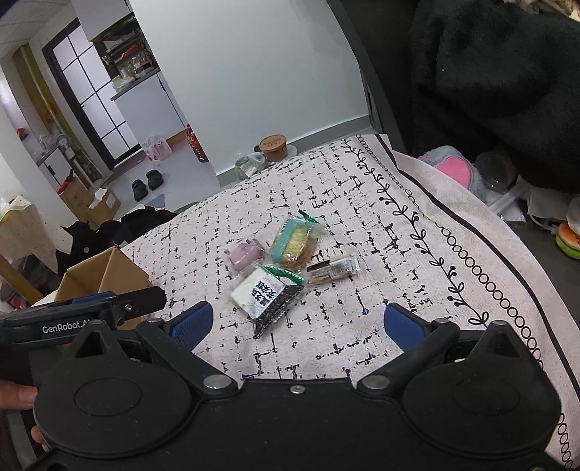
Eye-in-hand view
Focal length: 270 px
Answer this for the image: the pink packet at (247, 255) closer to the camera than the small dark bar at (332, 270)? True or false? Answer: False.
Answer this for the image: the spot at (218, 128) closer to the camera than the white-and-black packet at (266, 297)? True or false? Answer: False.
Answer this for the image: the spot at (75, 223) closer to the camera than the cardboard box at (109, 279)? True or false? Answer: False.
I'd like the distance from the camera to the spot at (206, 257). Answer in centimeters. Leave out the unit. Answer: 38.0
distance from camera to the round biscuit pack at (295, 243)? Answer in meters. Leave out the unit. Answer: 0.300
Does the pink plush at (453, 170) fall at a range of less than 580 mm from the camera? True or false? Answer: True.
